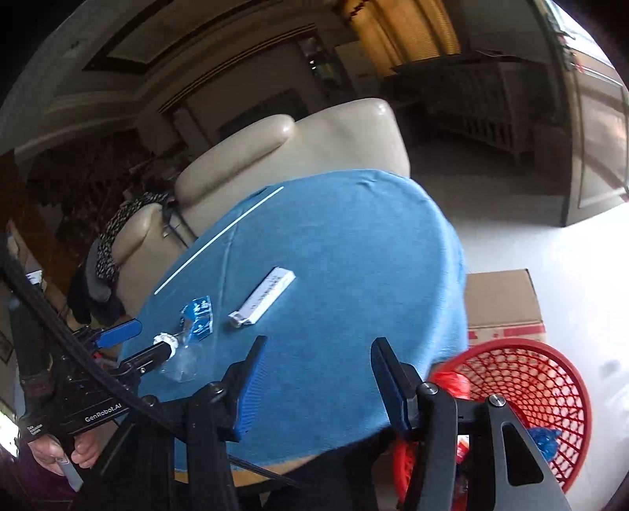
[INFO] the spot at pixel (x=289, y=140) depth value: 752 millimeters
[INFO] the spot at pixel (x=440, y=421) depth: 60 millimeters
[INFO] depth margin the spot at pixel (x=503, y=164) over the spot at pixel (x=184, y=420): 1261 millimeters
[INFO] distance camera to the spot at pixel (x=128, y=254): 885 millimeters
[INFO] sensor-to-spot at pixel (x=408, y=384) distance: 82 millimeters
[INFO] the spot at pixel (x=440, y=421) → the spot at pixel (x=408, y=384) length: 23 millimeters
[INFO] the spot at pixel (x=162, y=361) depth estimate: 178 millimeters
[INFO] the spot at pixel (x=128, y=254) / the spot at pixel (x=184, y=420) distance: 1192 millimeters
